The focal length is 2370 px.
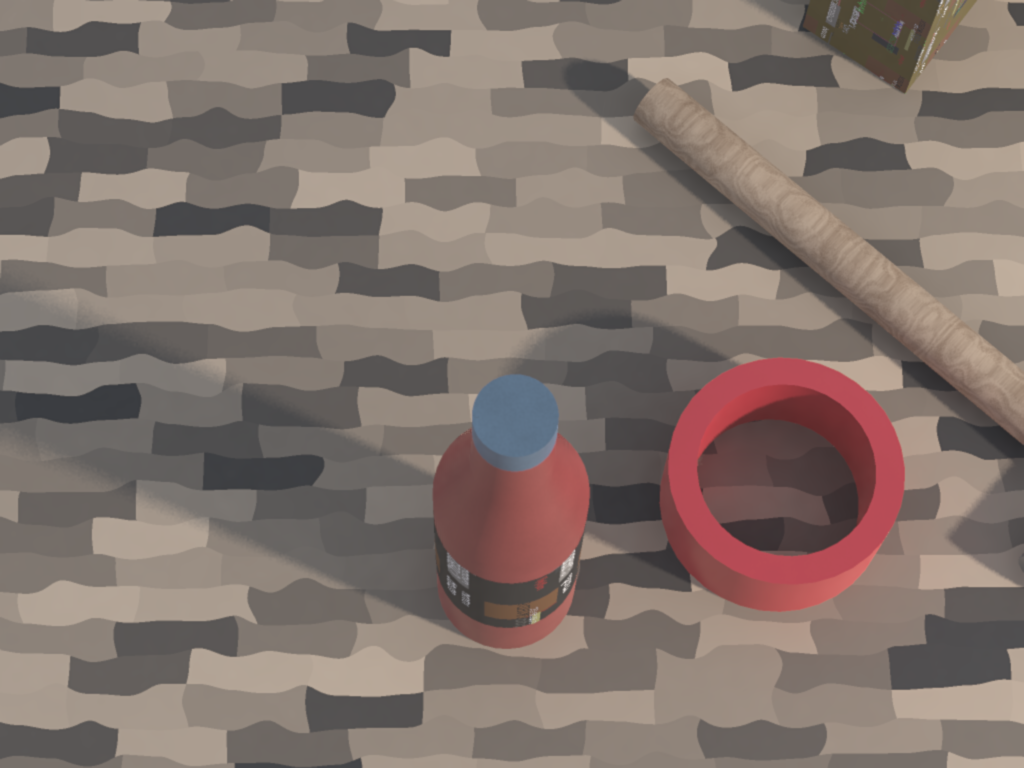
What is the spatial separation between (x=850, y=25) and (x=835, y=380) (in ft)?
0.599

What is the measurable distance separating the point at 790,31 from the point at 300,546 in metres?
0.339

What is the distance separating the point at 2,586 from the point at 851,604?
0.369m

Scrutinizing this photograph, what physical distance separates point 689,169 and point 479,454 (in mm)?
309

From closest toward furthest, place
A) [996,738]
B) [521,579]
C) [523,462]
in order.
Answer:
1. [523,462]
2. [521,579]
3. [996,738]

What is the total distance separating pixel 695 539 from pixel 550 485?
145 mm

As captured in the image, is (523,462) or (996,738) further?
(996,738)

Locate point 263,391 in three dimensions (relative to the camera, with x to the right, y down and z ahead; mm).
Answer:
(-111, 3, 1062)

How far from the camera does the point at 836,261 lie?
1062mm

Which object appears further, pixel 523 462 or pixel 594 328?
pixel 594 328

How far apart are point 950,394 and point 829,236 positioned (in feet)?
0.294

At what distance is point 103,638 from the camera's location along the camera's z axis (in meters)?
1.024

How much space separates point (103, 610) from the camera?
102.8 cm

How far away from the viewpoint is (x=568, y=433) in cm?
105.8

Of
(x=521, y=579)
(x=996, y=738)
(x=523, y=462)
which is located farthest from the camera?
(x=996, y=738)

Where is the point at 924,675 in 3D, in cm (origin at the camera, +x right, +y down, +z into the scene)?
(17.8, 12.6, 102.4)

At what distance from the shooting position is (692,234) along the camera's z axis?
1090 millimetres

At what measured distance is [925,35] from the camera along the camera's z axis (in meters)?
1.060

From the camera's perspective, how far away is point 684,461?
3.294 feet

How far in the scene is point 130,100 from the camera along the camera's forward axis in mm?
1107

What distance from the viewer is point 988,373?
1043 mm

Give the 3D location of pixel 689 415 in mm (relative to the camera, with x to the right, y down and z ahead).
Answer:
(76, 13, 1011)
